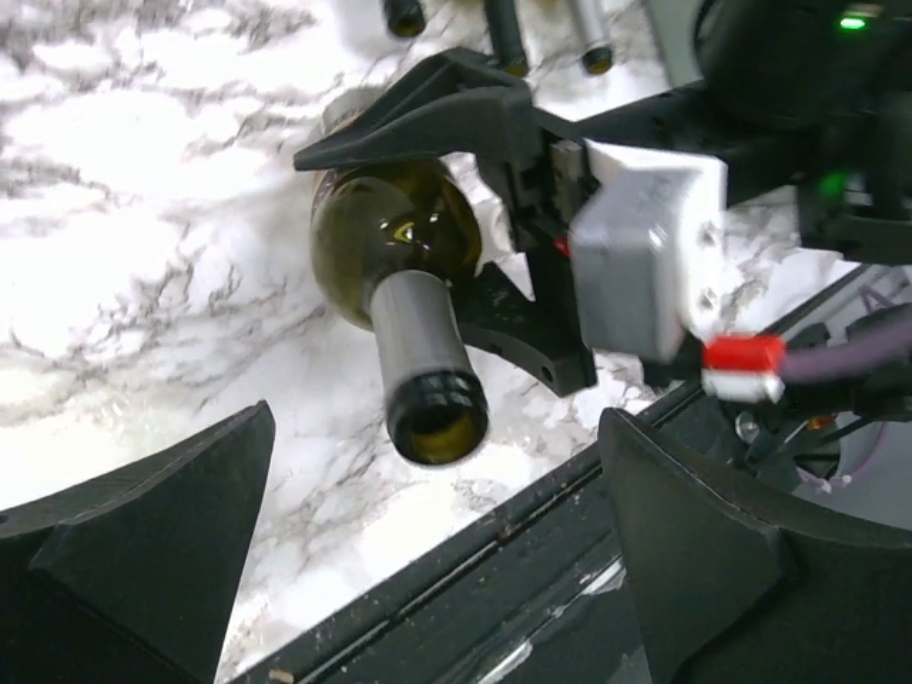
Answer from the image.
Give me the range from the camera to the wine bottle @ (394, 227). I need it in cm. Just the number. 20.1
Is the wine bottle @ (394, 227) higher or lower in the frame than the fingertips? higher
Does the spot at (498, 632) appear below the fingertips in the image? yes
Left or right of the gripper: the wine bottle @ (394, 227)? left
